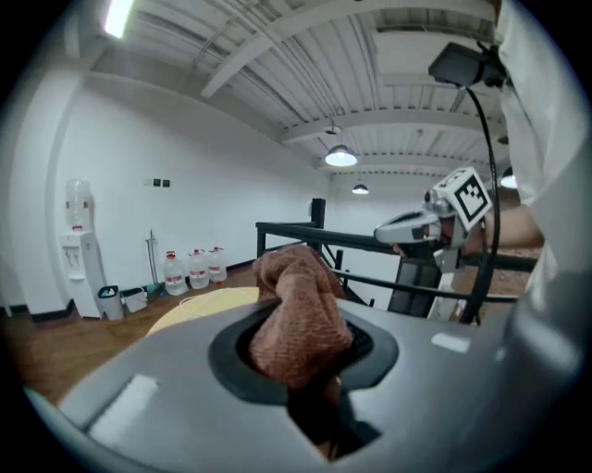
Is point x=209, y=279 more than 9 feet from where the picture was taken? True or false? False
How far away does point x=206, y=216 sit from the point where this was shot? About 6 feet
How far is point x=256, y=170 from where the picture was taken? About 7 feet
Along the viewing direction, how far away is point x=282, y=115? About 7 feet
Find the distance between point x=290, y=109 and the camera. About 6 feet
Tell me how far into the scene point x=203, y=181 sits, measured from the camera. About 5 feet
